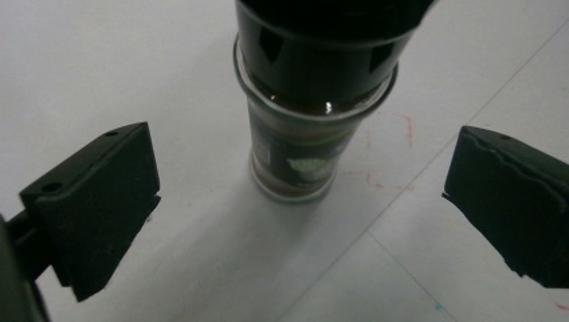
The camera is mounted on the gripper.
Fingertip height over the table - 3.7cm
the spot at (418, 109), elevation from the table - 0.0cm
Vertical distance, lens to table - 13.4cm
